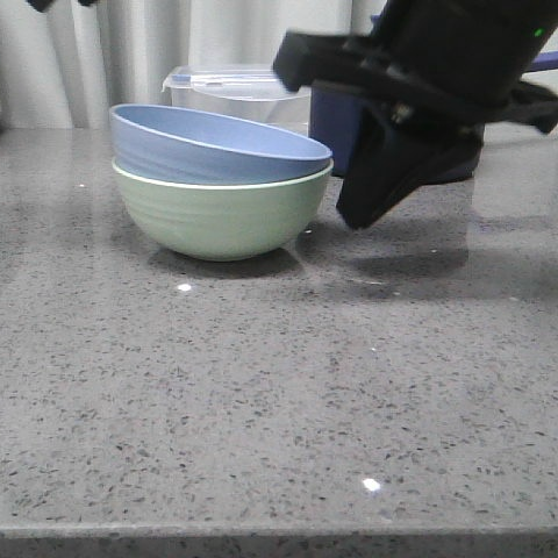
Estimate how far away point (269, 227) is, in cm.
30.8
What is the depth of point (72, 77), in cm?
79.6
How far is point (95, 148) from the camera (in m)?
0.767
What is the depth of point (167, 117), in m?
0.390
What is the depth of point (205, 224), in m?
0.302
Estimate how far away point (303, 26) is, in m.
0.724
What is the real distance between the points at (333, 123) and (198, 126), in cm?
15.9
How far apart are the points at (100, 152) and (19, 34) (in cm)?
17.0
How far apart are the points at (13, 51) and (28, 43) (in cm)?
2.2
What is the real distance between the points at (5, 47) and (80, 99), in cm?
12.5
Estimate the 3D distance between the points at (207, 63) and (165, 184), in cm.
49.2
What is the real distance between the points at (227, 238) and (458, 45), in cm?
14.1
